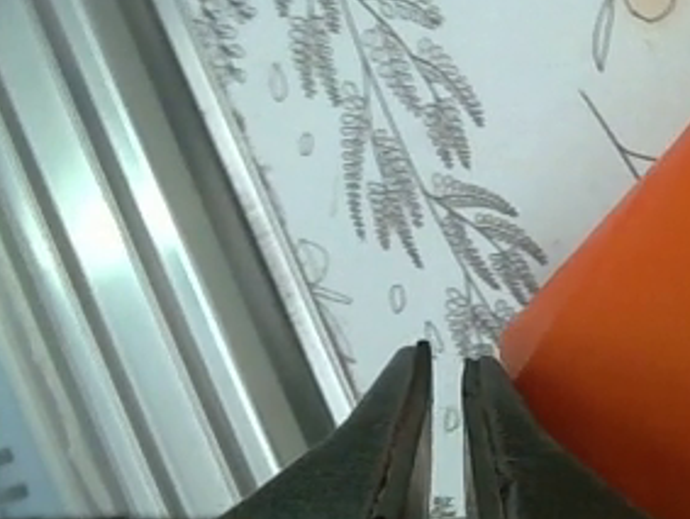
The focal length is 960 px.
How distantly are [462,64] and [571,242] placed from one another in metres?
0.035

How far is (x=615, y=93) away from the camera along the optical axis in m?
0.143

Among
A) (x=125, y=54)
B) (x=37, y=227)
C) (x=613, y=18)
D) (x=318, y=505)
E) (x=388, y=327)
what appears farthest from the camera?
(x=37, y=227)

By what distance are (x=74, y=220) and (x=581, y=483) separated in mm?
181

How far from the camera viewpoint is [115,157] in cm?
22.9

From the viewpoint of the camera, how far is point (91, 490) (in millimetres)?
266

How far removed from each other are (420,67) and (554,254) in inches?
1.58

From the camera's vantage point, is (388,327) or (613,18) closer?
(613,18)

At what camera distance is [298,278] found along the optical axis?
19.9 cm

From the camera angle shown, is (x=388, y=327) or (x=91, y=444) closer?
(x=388, y=327)

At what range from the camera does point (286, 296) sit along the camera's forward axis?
0.203m

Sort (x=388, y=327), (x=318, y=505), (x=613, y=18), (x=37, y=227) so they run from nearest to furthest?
(x=318, y=505) → (x=613, y=18) → (x=388, y=327) → (x=37, y=227)

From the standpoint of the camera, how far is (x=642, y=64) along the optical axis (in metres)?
0.140

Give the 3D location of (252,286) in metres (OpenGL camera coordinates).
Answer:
(-0.019, -0.006, -0.210)

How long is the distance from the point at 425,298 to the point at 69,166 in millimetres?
107

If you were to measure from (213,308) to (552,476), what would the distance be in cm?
13.4

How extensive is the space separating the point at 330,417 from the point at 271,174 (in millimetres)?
90

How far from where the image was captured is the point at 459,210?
0.167 meters

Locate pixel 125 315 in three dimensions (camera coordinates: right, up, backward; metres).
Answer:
(-0.052, -0.014, -0.240)

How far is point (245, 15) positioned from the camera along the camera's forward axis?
190 millimetres

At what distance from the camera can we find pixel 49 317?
0.855ft

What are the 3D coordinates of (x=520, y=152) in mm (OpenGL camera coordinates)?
(29, 18, -157)

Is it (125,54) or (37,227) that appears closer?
(125,54)
